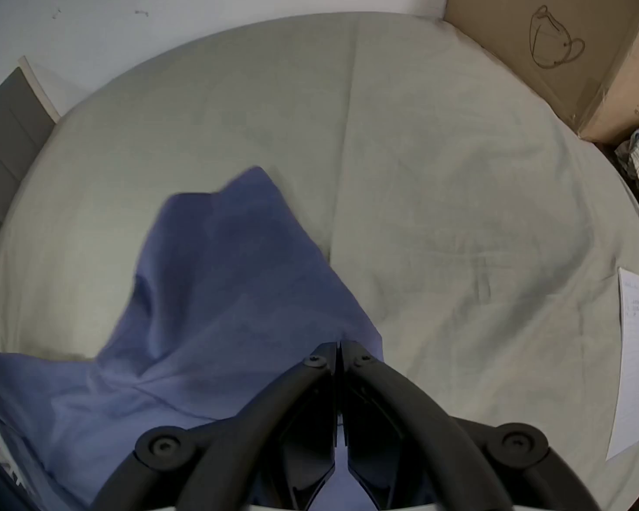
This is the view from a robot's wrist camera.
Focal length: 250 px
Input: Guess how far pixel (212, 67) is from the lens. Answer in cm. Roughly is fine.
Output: 34 cm
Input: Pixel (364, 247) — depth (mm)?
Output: 171 mm
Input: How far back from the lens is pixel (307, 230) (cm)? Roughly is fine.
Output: 18 cm
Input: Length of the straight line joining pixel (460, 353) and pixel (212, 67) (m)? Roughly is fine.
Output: 0.54 m
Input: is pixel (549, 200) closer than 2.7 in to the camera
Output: No
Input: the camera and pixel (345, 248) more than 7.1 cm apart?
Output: Yes
